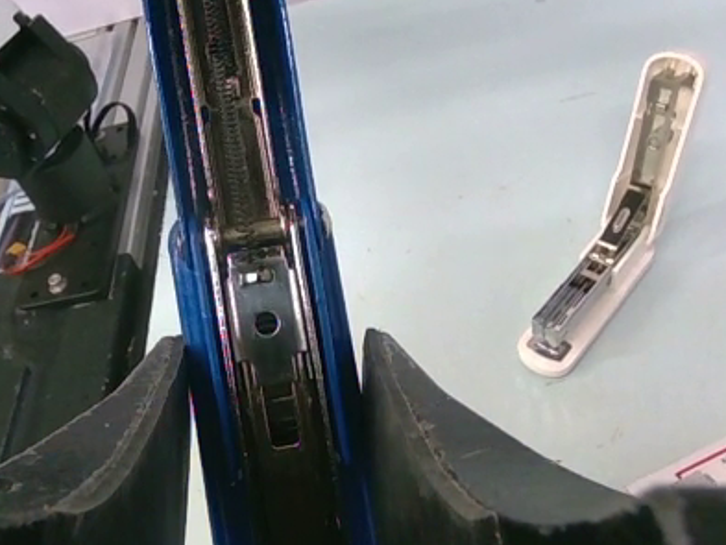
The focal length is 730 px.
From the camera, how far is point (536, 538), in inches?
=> From where the picture was taken, point (536, 538) is about 1.8 inches away.
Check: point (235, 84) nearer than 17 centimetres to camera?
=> Yes
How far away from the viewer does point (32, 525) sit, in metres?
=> Point (32, 525) sits 0.047 metres from the camera.
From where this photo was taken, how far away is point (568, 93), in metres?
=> In camera coordinates, point (568, 93) has a depth of 0.537 metres.
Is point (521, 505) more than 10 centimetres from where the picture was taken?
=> No
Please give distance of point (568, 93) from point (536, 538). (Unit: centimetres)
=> The 3D distance between point (568, 93) and point (536, 538) comes to 52.9 centimetres.
